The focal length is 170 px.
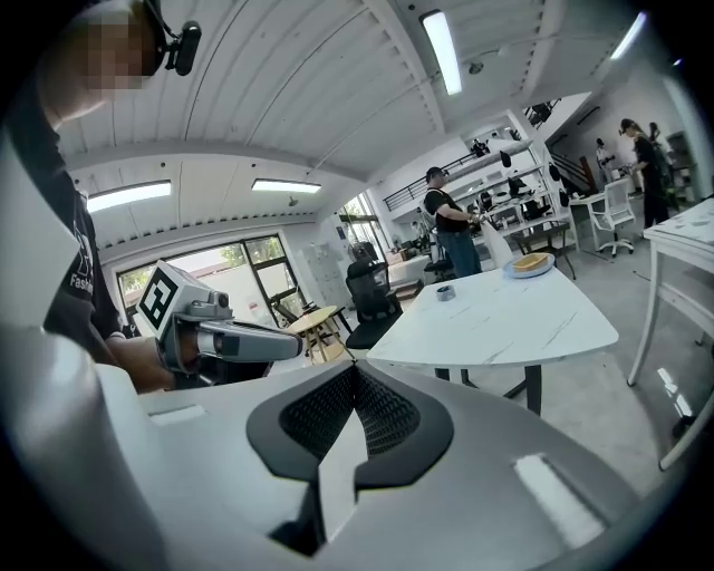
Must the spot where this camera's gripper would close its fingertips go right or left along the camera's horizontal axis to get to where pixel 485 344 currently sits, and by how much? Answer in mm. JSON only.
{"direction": "right", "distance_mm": 342}

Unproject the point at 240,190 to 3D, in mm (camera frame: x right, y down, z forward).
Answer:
(-1895, -1463, 2240)

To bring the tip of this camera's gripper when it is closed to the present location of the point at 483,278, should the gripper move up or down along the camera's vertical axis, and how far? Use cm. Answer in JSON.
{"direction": "up", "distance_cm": 6.2}

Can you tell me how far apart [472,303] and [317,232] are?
4795 millimetres

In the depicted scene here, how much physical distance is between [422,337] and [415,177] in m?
7.93

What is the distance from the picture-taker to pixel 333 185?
355.0 centimetres

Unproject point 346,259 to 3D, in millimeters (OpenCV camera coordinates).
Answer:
(-327, -644, 5207)

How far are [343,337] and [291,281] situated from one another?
217.5 centimetres

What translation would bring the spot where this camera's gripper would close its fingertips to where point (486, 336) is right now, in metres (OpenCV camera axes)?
(0.365, 0.102, 0.279)

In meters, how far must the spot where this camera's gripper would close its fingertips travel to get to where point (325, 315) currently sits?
1.68

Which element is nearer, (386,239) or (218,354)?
(218,354)

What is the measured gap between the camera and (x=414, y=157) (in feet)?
9.78

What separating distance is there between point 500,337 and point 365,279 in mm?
1536

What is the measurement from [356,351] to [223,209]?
328.7 cm

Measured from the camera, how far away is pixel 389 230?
6.31 m

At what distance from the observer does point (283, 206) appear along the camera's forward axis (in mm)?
3560

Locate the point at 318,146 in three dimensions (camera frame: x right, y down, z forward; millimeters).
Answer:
(-574, -1998, 2113)

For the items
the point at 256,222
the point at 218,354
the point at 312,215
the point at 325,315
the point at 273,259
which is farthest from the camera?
the point at 312,215

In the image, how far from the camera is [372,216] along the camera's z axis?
613.0cm

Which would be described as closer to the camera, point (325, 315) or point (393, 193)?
point (325, 315)

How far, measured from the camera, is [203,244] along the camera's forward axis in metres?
2.60

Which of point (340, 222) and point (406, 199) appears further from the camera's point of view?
point (406, 199)

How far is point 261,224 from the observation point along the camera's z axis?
135.03 inches

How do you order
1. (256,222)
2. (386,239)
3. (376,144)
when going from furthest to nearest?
(386,239)
(256,222)
(376,144)

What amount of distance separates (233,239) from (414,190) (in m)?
6.62

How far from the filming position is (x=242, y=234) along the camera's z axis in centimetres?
317.9

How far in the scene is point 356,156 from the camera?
9.045ft
